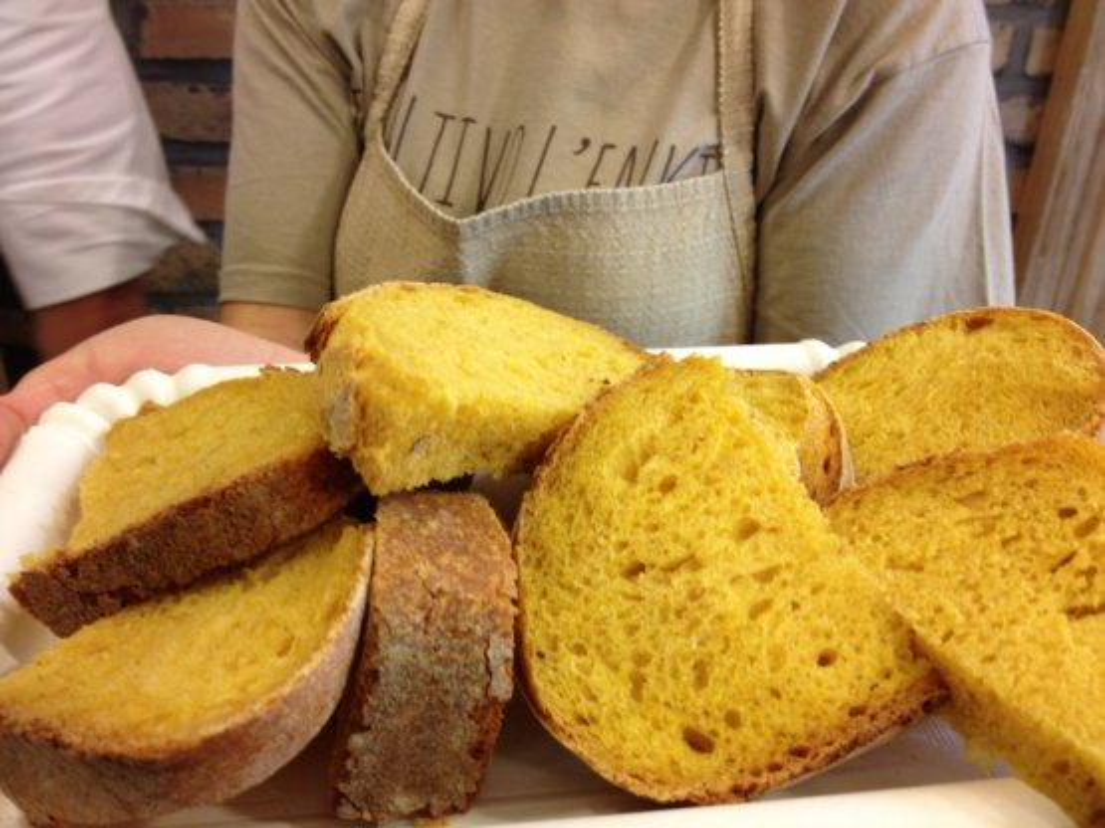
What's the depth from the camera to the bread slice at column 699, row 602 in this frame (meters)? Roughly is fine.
0.39
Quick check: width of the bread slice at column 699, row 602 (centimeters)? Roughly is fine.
8
